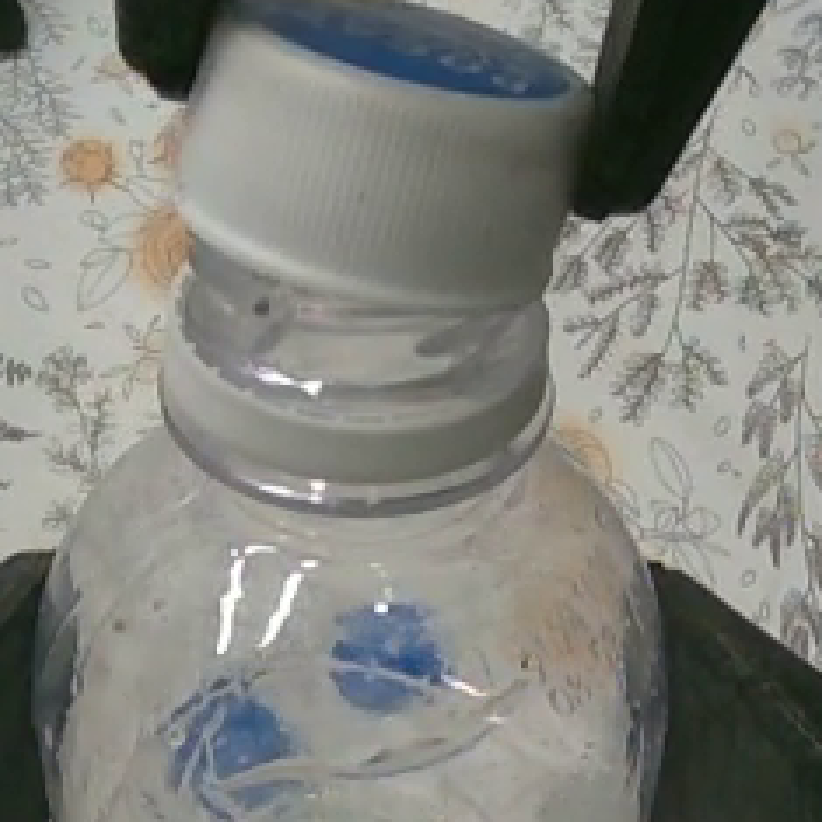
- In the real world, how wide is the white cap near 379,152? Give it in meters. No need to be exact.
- That'd be about 0.03 meters.
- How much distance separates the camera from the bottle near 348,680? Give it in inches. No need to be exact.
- Depth: 4 inches.
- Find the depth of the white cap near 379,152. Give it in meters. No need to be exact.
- Looks like 0.09 meters.
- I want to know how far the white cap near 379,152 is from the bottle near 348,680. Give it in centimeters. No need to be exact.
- 4 centimeters or so.
